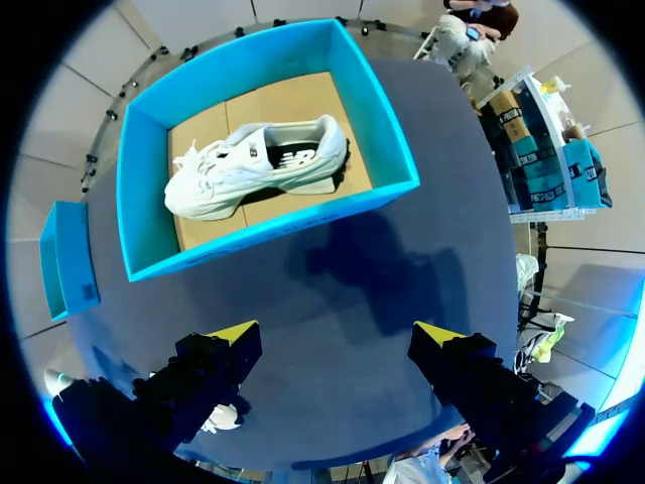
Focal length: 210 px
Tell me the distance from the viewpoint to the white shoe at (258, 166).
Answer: The range from the camera to the white shoe at (258, 166) is 20.9 centimetres.
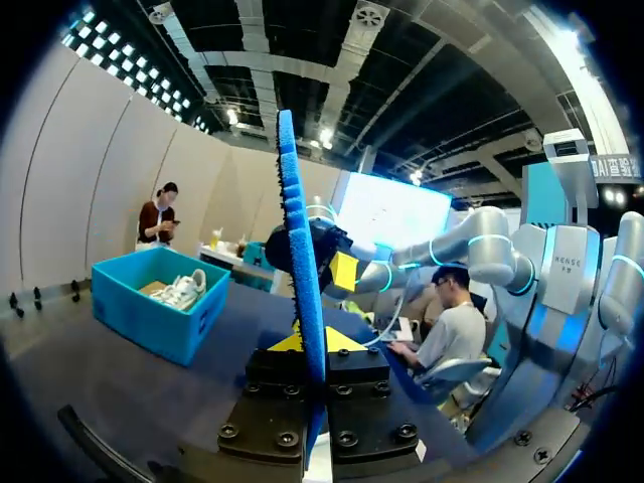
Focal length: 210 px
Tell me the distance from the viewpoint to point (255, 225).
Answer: The range from the camera to point (255, 225) is 244.5 centimetres.
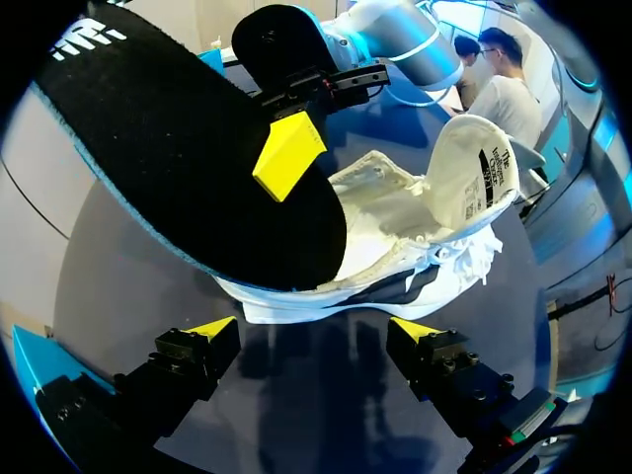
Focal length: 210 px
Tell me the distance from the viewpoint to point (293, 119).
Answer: The range from the camera to point (293, 119) is 8.6 centimetres.
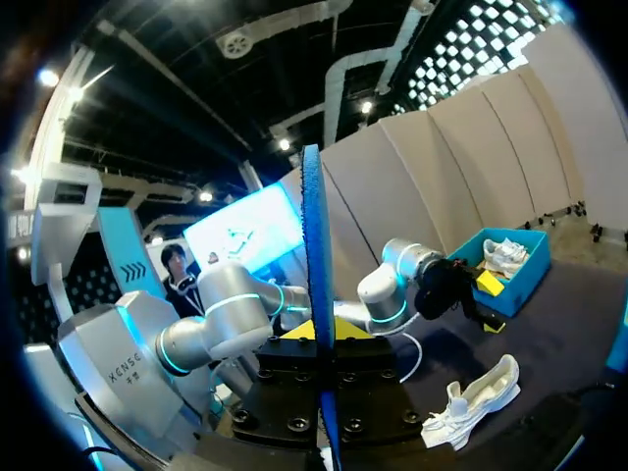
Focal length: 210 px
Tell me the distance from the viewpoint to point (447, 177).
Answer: The range from the camera to point (447, 177) is 187.8 centimetres.
